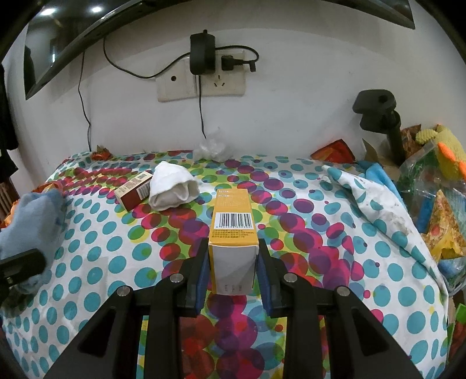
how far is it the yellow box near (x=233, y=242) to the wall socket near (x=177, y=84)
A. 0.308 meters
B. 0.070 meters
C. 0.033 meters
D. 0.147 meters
A.
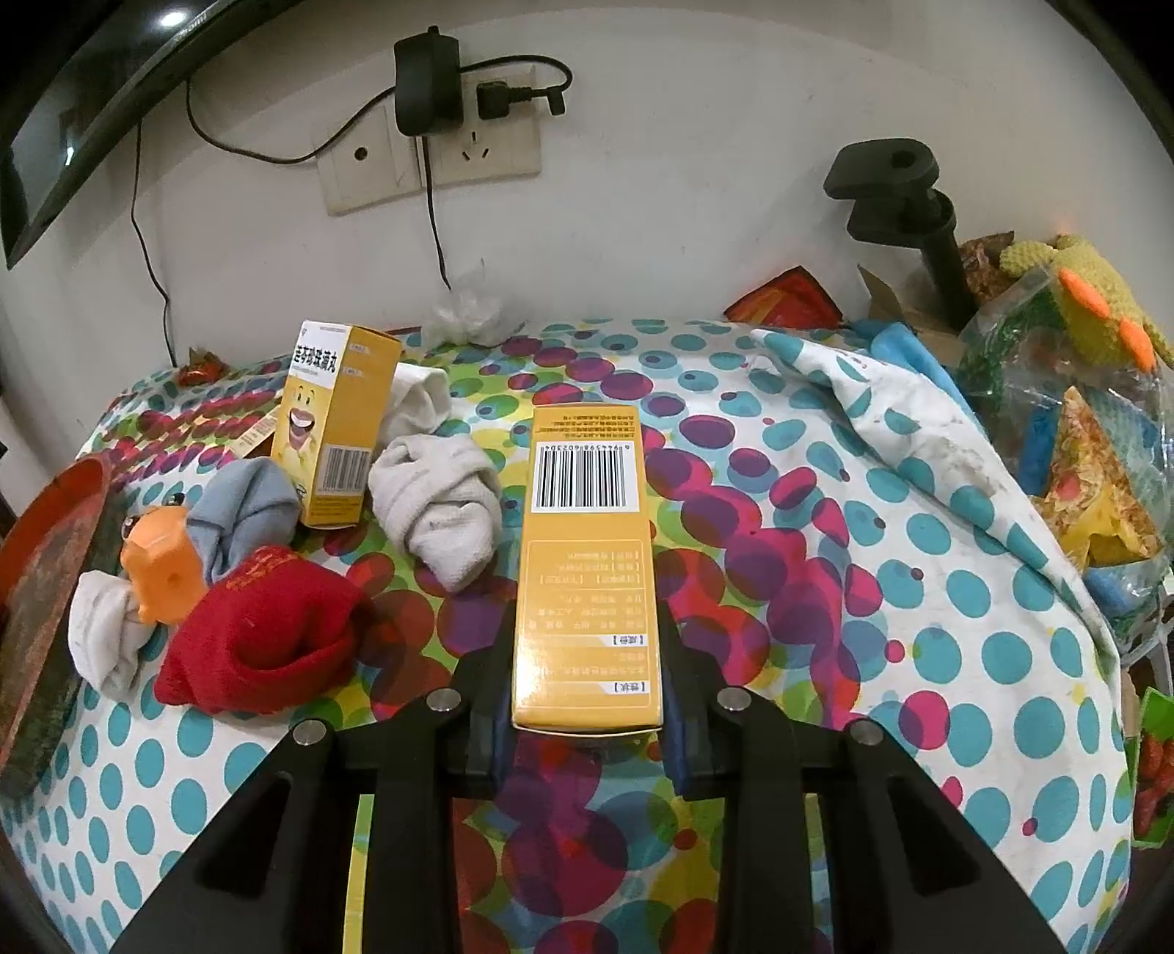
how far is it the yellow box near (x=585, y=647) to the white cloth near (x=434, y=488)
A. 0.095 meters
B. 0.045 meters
A.
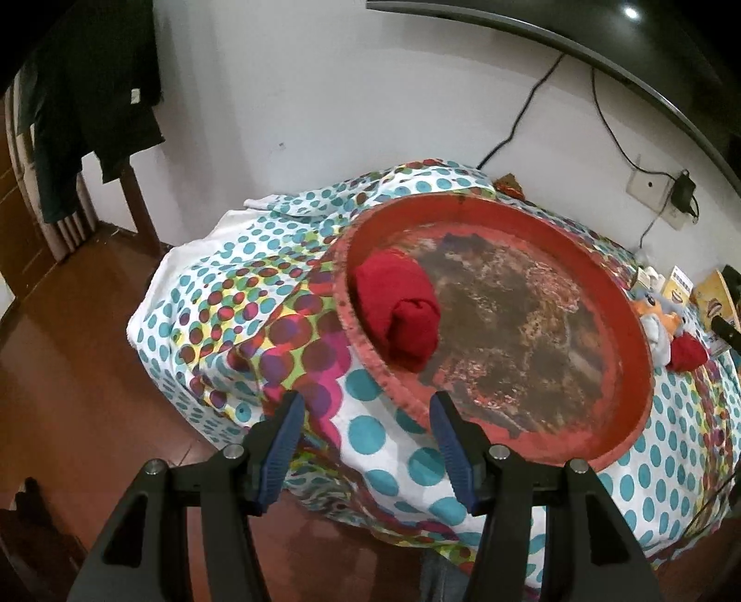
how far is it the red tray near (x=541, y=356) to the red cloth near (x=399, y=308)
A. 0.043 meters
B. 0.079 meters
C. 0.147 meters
C.
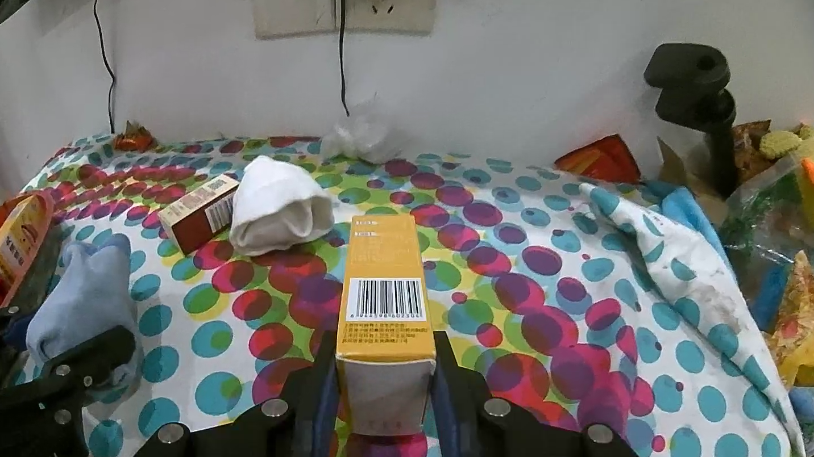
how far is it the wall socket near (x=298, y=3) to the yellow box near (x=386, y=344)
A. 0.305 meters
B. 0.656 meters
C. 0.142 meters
A.
